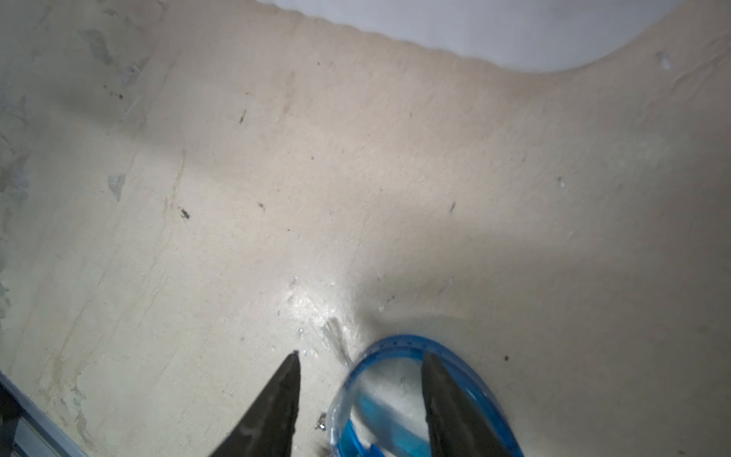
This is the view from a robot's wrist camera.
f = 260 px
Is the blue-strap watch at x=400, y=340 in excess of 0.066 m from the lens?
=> yes
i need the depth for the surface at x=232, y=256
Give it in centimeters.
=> It's roughly 15.0 cm from the lens.
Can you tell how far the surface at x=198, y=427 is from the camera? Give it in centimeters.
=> Close to 15.6 cm.
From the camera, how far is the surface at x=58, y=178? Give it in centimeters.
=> Around 19.3 cm.
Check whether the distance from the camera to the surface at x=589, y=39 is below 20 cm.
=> yes
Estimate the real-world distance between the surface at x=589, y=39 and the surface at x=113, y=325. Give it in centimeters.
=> approx 30.5 cm
